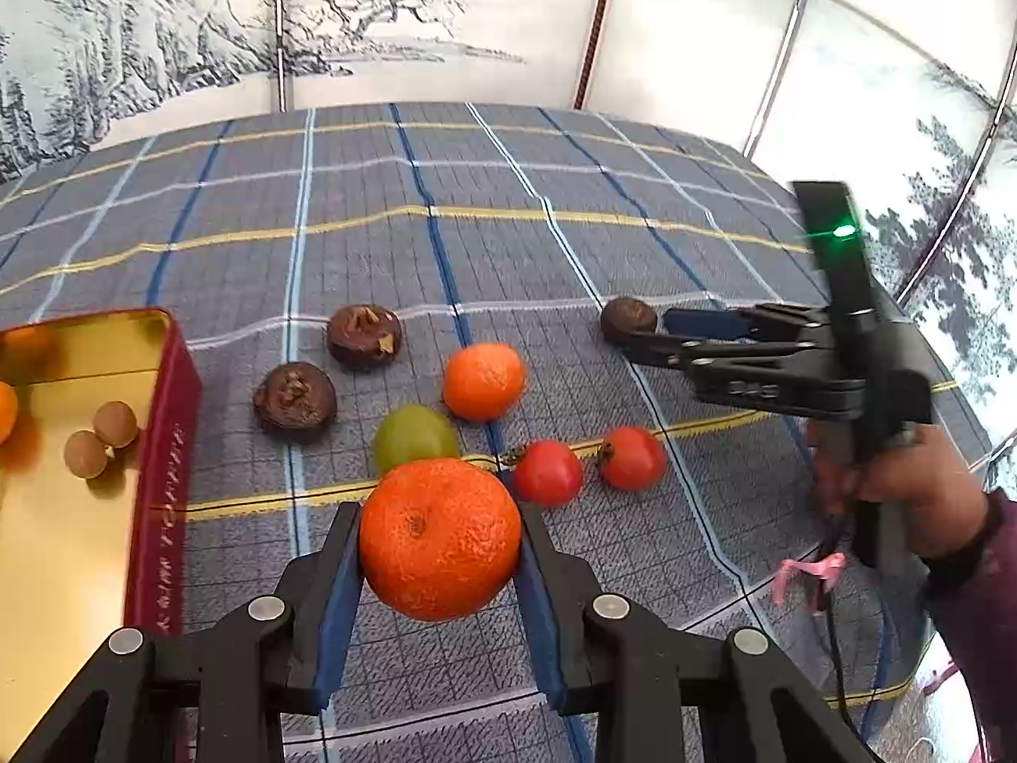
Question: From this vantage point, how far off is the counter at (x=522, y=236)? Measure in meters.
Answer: 0.363

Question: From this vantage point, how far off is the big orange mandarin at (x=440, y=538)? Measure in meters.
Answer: 0.094

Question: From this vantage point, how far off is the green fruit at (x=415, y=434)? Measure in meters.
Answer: 0.203

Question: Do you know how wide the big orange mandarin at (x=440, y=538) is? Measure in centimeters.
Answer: 3.4

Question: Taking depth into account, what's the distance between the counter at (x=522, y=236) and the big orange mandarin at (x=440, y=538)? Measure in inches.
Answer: 12.4

